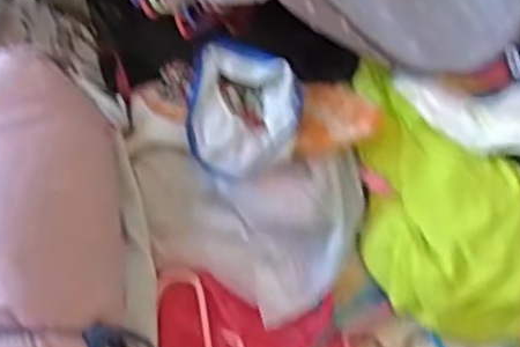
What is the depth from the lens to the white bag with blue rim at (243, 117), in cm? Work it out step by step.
Edges: (231, 39), (231, 179)
Real size across the view ≈ 11.2 cm
Size in pixels = 179 - 39 = 140 px
Focal length ≈ 740 px
Distance = focal length * real size / size in pixels = 740 * 11.2 / 140 = 59.2 cm
